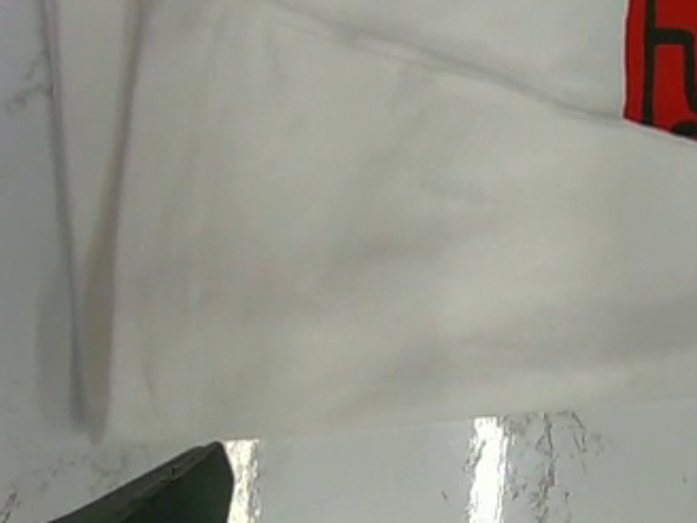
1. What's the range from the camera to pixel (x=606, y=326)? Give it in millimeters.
355 millimeters
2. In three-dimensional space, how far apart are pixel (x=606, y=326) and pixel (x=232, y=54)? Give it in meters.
0.190 meters
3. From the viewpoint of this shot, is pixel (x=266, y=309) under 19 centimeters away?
no
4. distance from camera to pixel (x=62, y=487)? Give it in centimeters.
26.6 centimeters
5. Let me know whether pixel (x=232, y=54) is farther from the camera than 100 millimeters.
yes
